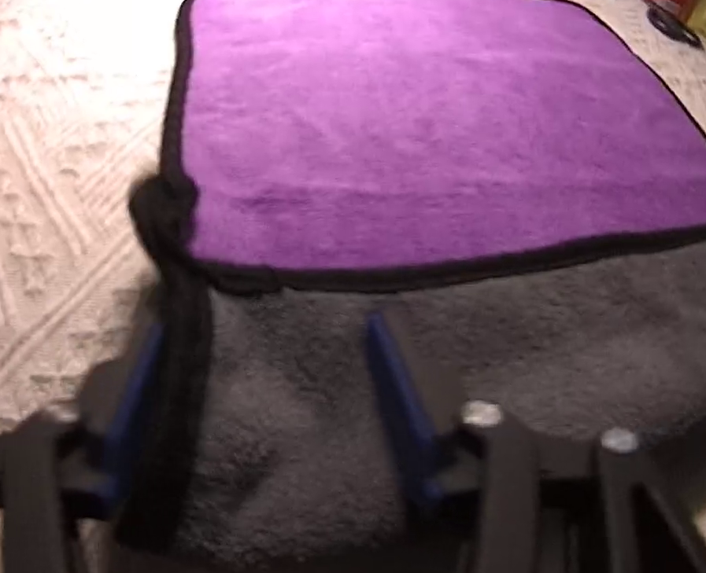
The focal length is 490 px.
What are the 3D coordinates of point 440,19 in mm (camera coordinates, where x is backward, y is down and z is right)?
(-248, -152, 57)

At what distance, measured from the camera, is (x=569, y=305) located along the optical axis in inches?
5.57

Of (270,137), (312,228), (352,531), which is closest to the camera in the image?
(352,531)

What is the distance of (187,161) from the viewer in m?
0.160

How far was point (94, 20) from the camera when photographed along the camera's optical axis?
0.701ft

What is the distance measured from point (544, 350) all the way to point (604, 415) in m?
0.027

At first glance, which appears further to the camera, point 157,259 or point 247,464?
point 157,259

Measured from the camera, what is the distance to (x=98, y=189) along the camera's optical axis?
0.497 ft

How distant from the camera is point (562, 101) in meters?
0.216

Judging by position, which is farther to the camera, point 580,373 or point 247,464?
point 580,373

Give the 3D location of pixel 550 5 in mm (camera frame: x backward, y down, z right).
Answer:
(-292, -195, 157)

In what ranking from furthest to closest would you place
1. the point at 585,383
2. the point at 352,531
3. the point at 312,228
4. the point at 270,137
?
the point at 270,137 → the point at 312,228 → the point at 585,383 → the point at 352,531

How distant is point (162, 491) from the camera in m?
0.093

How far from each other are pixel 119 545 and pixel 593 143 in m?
0.235

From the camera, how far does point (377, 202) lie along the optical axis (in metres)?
0.161

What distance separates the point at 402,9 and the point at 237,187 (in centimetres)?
17.4

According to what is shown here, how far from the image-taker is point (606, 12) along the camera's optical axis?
12.53 inches

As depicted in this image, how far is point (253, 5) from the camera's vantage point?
0.759 ft

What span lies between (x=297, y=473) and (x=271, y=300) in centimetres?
5.0

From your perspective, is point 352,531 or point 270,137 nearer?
point 352,531

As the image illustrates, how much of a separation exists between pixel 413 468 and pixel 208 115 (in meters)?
0.152

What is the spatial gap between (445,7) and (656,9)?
0.280 m

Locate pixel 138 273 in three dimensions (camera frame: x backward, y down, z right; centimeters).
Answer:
(-13.7, -0.3, -6.5)
